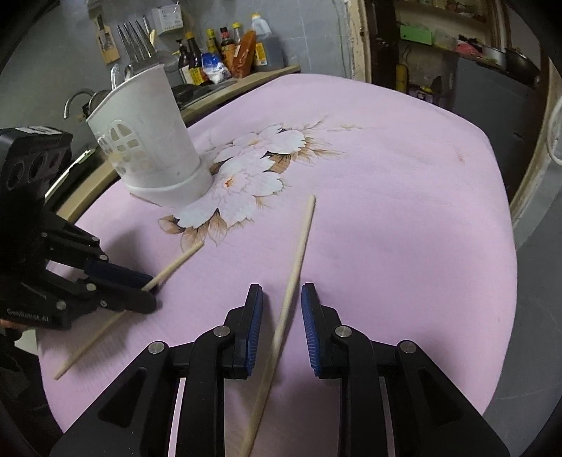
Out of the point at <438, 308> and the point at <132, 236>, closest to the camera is the point at <438, 308>.
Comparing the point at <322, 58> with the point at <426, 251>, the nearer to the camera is the point at <426, 251>.
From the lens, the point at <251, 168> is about 20 cm away.
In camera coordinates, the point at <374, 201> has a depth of 15 cm.
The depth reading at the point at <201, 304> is 13 cm.
